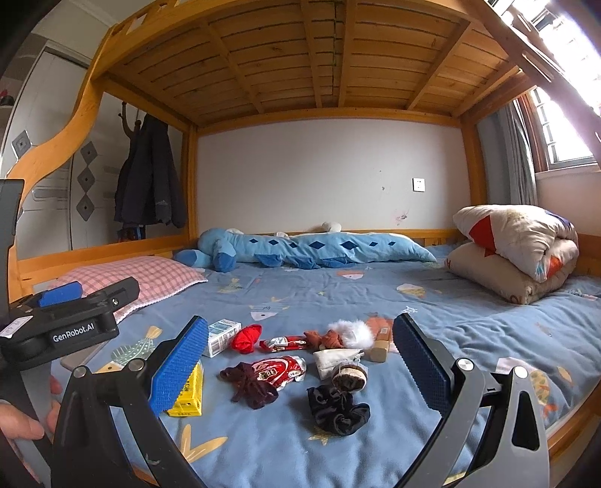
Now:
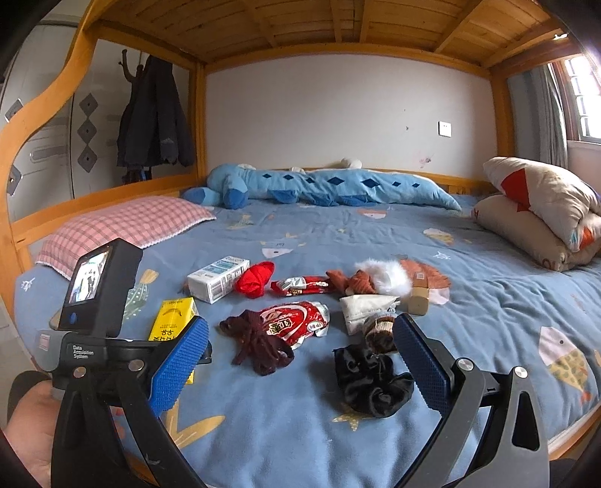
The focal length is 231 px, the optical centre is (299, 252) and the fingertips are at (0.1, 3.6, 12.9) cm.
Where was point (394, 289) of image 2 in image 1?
[358, 343]
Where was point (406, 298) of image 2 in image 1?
[369, 350]
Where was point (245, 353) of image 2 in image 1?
[241, 393]
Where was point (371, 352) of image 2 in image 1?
[336, 390]
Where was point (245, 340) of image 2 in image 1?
[241, 384]
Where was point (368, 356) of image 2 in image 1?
[333, 392]
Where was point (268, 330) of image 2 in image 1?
[258, 377]
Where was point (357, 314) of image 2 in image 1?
[327, 364]
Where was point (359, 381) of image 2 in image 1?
[325, 409]
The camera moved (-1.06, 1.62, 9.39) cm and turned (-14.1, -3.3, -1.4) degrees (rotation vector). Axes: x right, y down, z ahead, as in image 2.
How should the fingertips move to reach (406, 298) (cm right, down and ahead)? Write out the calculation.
In image 1: (369, 350)
Lens distortion: too large to triangulate
Estimated depth: about 30.1 cm
Right of the camera: about 15.4 cm
Down from the camera: about 6.6 cm
From the fingertips = (right, down, depth) - fingertips = (15.4, 6.6, 30.1) - (0.1, 3.6, 12.9) = (15.3, 3.0, 17.2) cm
If I closed now, would that point be between the fingertips? no
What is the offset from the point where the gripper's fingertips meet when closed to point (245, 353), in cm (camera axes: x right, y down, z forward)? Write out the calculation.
In image 1: (241, 393)
Lens distortion: too large to triangulate
Estimated depth: about 23.3 cm
Right of the camera: about -6.0 cm
Down from the camera: about 11.1 cm
From the fingertips = (right, down, depth) - fingertips = (-6.0, 11.1, 23.3) - (0.1, 3.6, 12.9) = (-6.1, 7.5, 10.4) cm
If I closed now, would that point be between the fingertips? no
